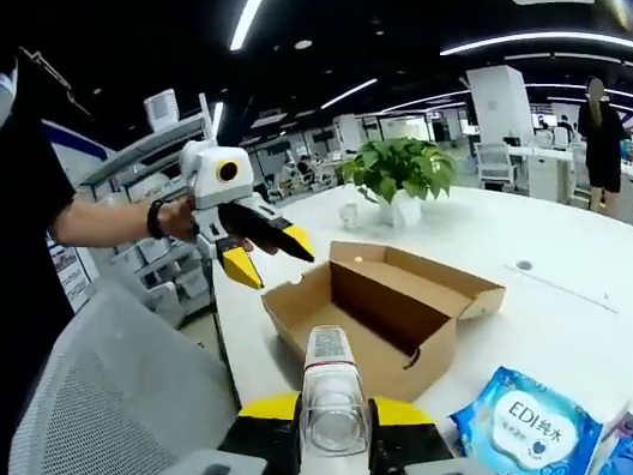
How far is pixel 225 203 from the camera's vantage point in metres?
0.296

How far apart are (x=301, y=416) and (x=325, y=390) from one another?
0.017 m

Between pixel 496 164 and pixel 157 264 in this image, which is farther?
pixel 496 164

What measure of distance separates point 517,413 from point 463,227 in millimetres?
627

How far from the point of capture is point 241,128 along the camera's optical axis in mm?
5711

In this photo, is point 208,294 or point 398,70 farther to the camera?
point 398,70

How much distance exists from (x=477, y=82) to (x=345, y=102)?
11.000 feet

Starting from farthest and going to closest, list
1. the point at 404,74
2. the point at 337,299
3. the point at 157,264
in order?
the point at 404,74, the point at 157,264, the point at 337,299

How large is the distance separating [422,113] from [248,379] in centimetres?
679.2

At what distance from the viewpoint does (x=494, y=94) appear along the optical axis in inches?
145.49

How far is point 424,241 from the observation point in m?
0.664

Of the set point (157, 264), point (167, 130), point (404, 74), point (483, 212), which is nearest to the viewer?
point (483, 212)

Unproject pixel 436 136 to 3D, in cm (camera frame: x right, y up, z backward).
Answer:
(294.5, 268.3, -555.2)

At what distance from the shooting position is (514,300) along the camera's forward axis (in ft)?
1.114

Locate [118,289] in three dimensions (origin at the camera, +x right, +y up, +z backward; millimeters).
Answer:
(-325, -68, -313)

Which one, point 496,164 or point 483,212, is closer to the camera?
point 483,212

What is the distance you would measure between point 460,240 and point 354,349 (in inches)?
17.72

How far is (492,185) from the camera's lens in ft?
8.977

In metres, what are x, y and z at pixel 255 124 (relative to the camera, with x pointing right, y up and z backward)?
(-1.505, 2.830, -5.702)

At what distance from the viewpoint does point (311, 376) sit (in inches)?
4.23

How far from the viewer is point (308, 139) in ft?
21.085

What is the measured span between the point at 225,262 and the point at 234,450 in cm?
19.5

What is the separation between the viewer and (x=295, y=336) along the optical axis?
43.9cm
